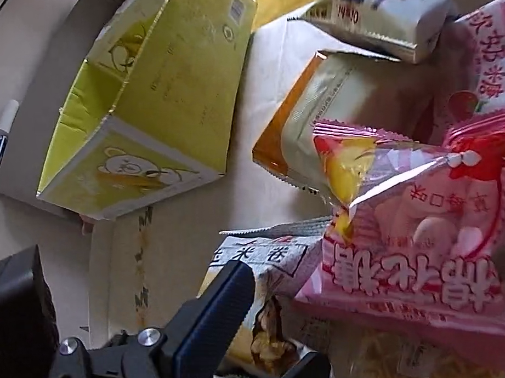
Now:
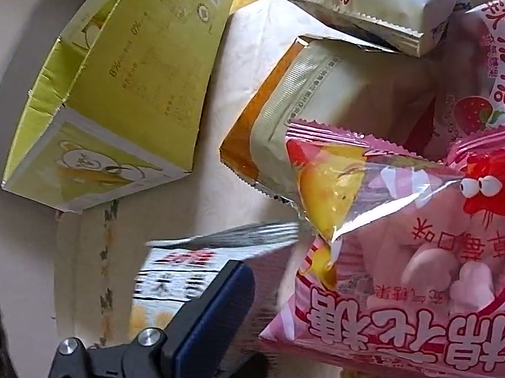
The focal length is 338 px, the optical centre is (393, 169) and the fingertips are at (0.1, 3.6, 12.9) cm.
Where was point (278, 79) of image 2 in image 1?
[303, 87]
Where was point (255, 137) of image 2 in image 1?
[285, 137]
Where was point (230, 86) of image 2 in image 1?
[256, 97]
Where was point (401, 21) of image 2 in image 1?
[399, 35]
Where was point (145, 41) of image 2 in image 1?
[180, 59]
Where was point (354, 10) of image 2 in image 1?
[362, 28]
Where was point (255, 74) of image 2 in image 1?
[279, 86]
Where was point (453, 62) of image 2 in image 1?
[446, 64]
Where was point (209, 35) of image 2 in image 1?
[234, 52]
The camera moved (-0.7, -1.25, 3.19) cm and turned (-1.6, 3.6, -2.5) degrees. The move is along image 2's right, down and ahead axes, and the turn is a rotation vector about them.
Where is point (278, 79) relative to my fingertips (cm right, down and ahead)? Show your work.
Match in image 1: (303, 87)
Lens distortion: small
With the camera's turn undone = (303, 87) rotated by (1.6, -3.6, 2.5) degrees = (283, 71)
Disparity in y = 71 - 79 = -8 px, too small to triangulate
Estimated depth ~ 15.2 cm
Right of the camera ~ -5.5 cm
Down from the camera ~ -4.4 cm
Offset = (right, down, depth) - fingertips = (-5.5, -4.4, 15.2) - (0.1, 3.6, 12.9) = (-5.6, -8.0, 2.3) cm
Between the fingers? no
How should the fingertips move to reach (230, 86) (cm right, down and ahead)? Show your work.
Match in image 1: (256, 97)
Lens distortion: too large to triangulate
Estimated depth ~ 26.2 cm
Right of the camera ~ -14.2 cm
Down from the camera ~ -7.3 cm
Offset = (right, down, depth) - fingertips = (-14.2, -7.3, 26.2) - (0.1, 3.6, 12.9) = (-14.3, -10.9, 13.3) cm
Between the fingers? no
